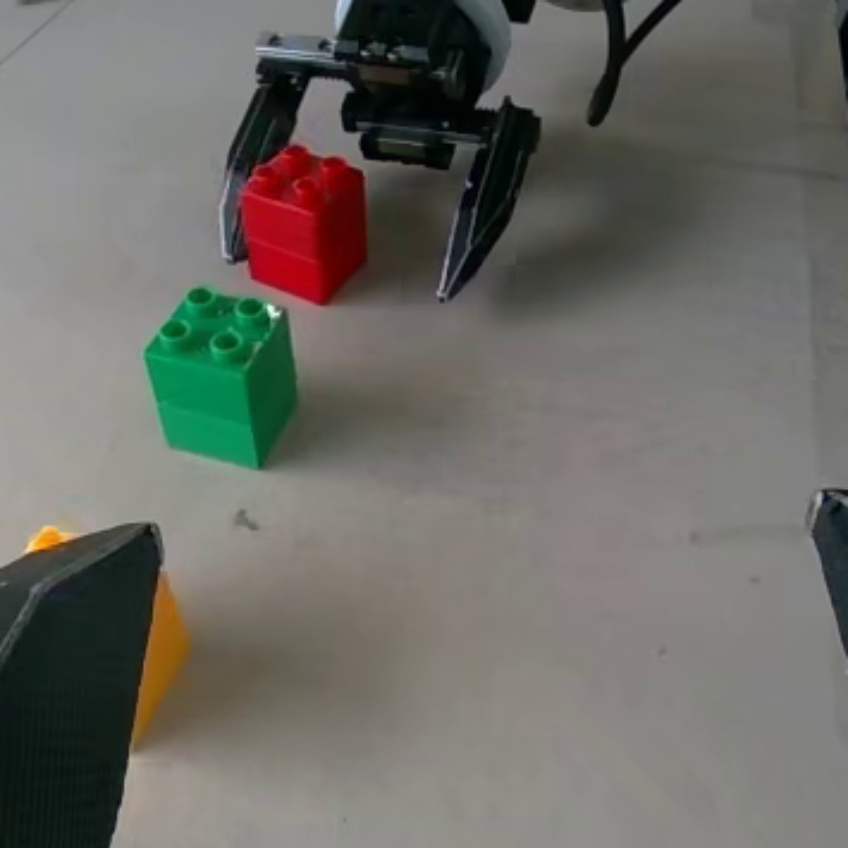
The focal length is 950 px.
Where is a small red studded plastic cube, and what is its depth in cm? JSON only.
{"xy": [302, 201], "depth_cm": 30.0}
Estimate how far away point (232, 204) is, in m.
0.329
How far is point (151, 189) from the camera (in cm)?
36.8
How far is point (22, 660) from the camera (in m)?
0.071
